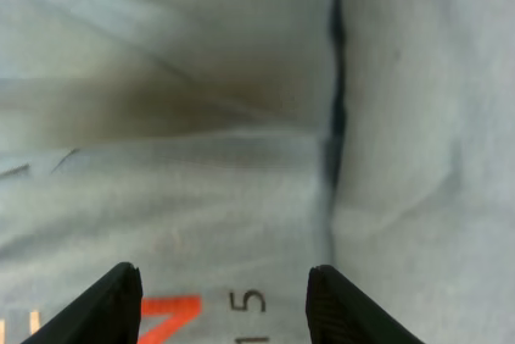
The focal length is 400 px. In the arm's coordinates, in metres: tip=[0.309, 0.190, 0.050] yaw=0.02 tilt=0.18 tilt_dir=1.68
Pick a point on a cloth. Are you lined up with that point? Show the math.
Cloth: pixel (474, 227)
Going straight down, the gripper lands at: (226, 192)
Error right in the picture ≈ 0.097 m
Error up in the picture ≈ -0.013 m
Picture right, in the arm's axes = (cos(yaw), sin(yaw)) = (cos(0.02), sin(0.02)) = (1.000, 0.020)
Picture up, in the arm's axes = (-sin(yaw), cos(yaw)) = (-0.020, 1.000)
Move = error right × picture right + error up × picture up = 0.097 × (1.000, 0.020) + (-0.013) × (-0.020, 1.000) = (0.097, -0.011) m
Target = tip + move = (0.309, 0.190) + (0.097, -0.011) = (0.406, 0.179) m
Length of the move = √(0.097² + (-0.011)²) = 0.098 m
Lined up (within 0.02 m)? 0.098 ≥ 0.02, so no
